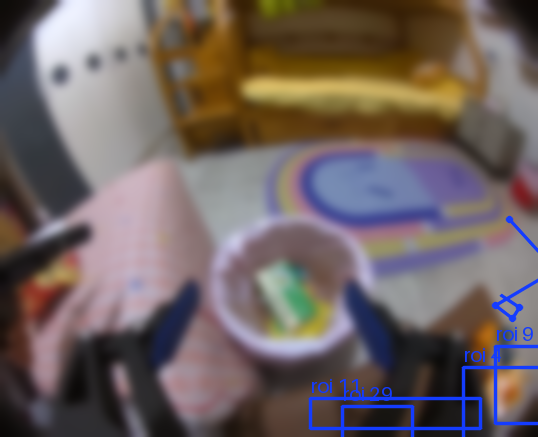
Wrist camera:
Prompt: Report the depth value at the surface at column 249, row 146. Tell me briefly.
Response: Depth: 125.0 cm.

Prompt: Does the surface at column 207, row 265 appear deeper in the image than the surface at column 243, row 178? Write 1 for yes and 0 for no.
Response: 0

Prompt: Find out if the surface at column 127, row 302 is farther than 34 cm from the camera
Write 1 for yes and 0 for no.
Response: 0

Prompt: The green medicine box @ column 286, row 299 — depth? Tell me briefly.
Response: Estimated at 43.8 cm.

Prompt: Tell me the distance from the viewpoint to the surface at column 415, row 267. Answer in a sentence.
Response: It's roughly 55.6 cm from the lens.

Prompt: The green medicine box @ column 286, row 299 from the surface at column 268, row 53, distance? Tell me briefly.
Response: Roughly 211.2 cm.

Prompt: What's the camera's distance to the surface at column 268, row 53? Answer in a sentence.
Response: It's 146.9 cm away.

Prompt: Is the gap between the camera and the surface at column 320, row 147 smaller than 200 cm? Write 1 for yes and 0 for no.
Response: 1

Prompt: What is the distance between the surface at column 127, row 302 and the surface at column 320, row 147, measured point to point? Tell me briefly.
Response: Roughly 119.7 cm in a straight line.

